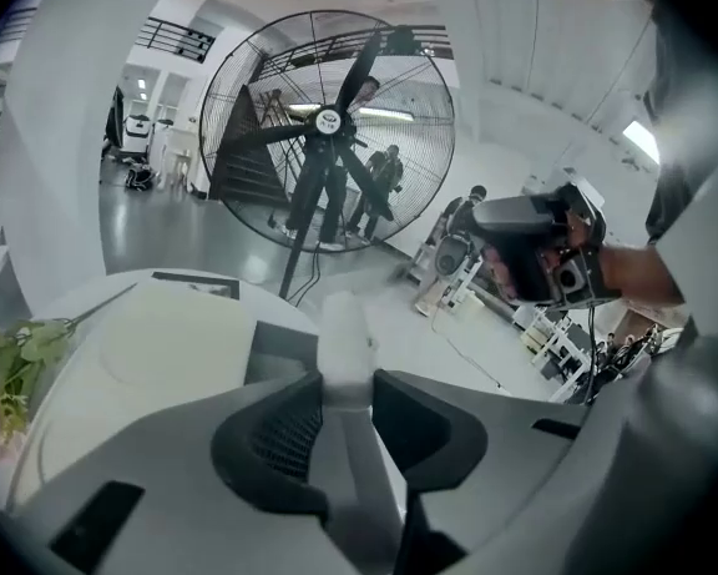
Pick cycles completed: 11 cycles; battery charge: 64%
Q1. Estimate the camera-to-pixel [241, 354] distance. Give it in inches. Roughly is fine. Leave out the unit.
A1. 5

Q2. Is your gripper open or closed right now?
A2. The gripper looks closed on a pale object held between its two jaws.

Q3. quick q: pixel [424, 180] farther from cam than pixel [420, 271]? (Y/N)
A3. N

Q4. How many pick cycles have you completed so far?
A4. You gave the count as 11 completed pick cycles.

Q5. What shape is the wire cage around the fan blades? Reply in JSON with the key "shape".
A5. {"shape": "round"}

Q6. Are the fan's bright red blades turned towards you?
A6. The fan's blades are black, not red.

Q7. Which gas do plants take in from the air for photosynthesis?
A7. Carbon dioxide

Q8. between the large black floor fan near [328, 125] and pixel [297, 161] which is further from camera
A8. pixel [297, 161]

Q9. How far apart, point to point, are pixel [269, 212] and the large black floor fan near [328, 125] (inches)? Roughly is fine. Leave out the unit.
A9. 14

